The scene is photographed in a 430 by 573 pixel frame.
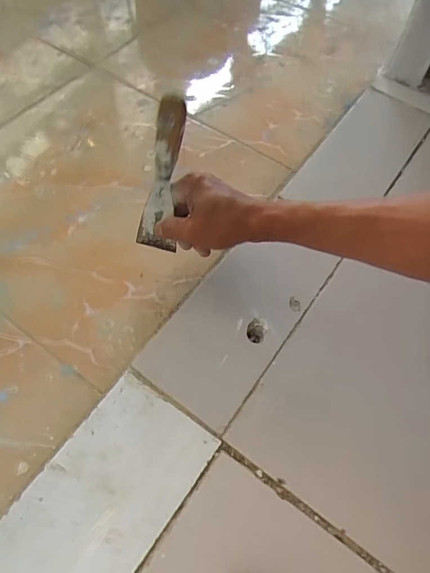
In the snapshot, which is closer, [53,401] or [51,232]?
[53,401]

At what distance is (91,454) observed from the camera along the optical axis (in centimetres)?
36.5

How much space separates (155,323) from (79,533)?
0.691ft

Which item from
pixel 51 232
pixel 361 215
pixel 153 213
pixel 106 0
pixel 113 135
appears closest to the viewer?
pixel 361 215

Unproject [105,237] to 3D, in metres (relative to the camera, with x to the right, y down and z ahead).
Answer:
(-0.141, -0.064, 0.503)

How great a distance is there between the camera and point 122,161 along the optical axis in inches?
22.31

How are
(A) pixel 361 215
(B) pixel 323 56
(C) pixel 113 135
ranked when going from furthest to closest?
(B) pixel 323 56, (C) pixel 113 135, (A) pixel 361 215

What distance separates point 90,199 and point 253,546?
1.460 feet

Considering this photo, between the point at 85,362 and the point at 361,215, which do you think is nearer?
the point at 361,215

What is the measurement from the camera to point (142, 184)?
55.0 centimetres

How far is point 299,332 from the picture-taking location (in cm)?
43.5

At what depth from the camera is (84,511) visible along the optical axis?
341 mm

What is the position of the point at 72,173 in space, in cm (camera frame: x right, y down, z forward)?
(-20.2, -16.0, 55.3)

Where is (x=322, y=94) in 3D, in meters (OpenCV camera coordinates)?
(0.180, -0.321, 0.651)

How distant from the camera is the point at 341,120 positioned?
632mm

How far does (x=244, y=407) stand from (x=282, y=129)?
426 mm

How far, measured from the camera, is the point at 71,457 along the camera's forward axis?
0.36m

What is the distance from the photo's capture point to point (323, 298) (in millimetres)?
456

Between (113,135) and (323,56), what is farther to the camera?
(323,56)

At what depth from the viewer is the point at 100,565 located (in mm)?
324

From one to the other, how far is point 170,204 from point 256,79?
1.280 feet

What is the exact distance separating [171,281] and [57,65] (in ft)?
1.58

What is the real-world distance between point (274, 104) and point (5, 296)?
1.618ft
